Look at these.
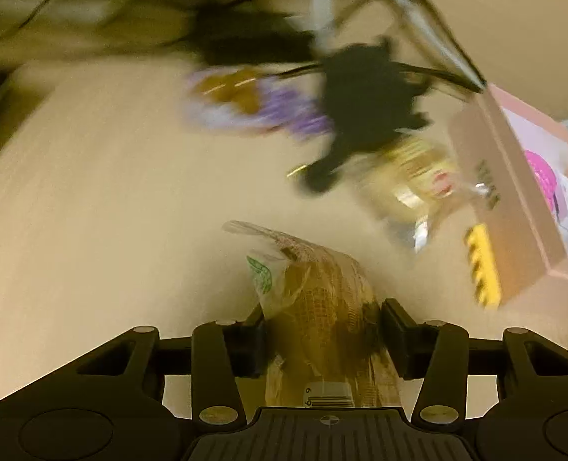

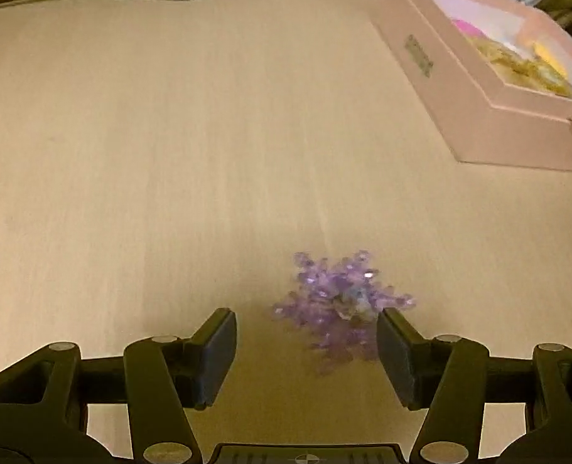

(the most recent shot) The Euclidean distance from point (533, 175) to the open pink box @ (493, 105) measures 9 centimetres.
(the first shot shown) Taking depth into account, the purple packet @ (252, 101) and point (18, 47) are 26 centimetres apart.
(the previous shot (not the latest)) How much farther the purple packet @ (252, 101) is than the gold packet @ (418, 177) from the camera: 5 centimetres.
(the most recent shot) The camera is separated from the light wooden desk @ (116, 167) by 25 centimetres.
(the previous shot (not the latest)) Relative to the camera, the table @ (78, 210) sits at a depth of 20 centimetres.
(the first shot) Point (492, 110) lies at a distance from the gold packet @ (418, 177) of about 14 centimetres.
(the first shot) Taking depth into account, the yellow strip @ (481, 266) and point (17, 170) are 33 centimetres apart.
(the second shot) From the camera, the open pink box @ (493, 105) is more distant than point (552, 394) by 22 centimetres.
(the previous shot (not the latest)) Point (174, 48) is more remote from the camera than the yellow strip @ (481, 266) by 7 centimetres.
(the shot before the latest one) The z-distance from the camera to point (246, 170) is 26 centimetres.
